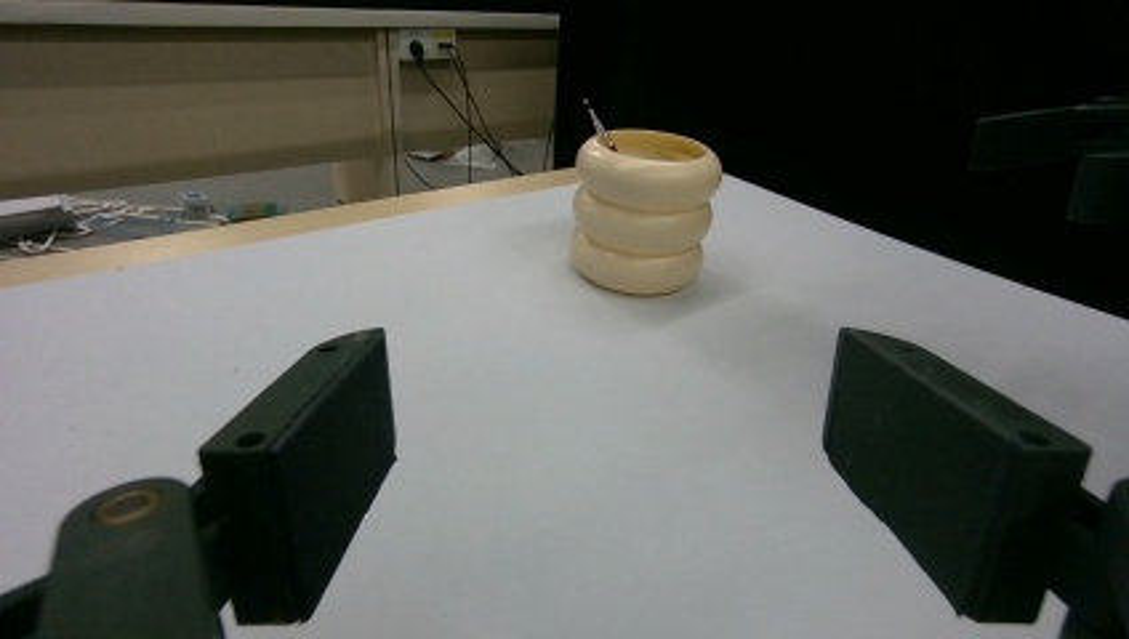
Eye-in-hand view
1. gripper aperture needed for the cream holder? Answer in centimeters. Tell me briefly.
From the image, the width of the cream holder is estimated at 9.8 centimeters.
2. what depth is the cream holder at
Answer in centimeters. Tell me briefly.
From where the picture was taken, the cream holder is about 37.3 centimeters away.
